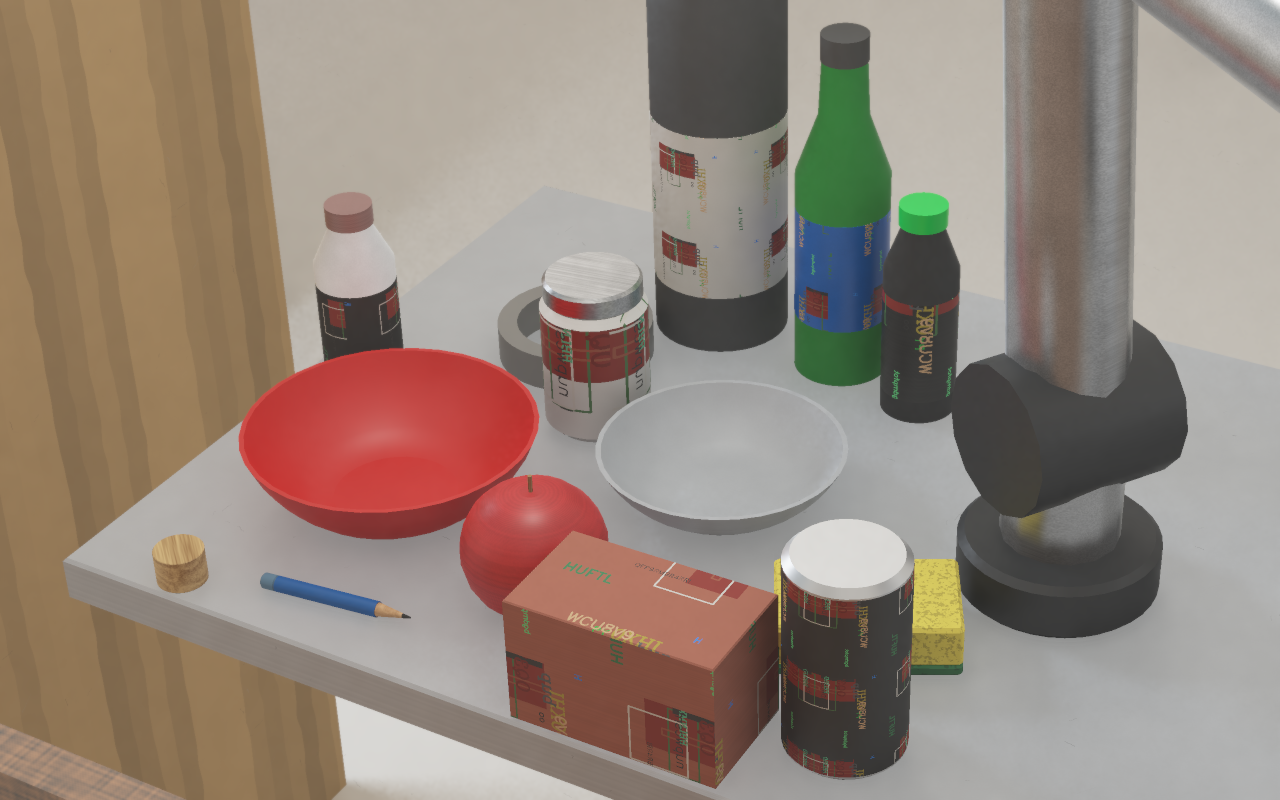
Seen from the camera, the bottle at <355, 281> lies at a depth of 5.0 feet.
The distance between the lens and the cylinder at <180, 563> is 4.6 feet.
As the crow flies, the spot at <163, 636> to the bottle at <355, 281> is 1.9 feet.
